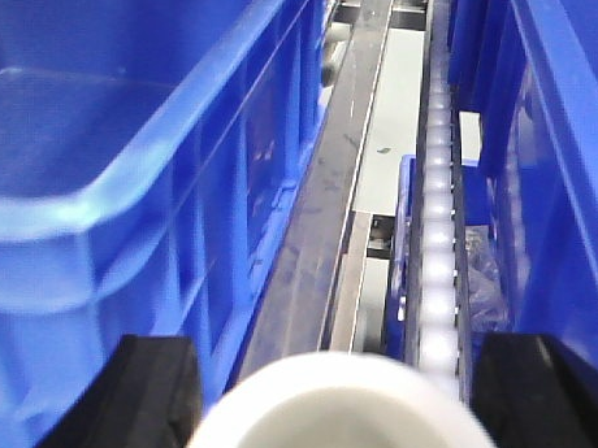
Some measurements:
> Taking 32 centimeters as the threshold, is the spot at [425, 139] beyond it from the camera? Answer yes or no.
Yes
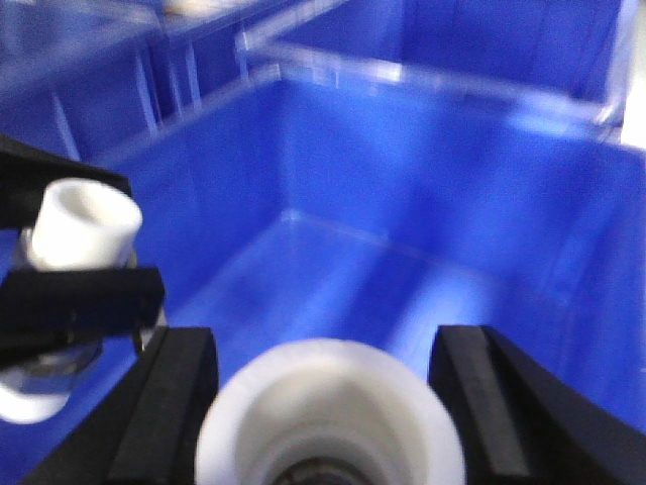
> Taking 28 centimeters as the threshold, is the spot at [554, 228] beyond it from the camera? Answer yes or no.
Yes
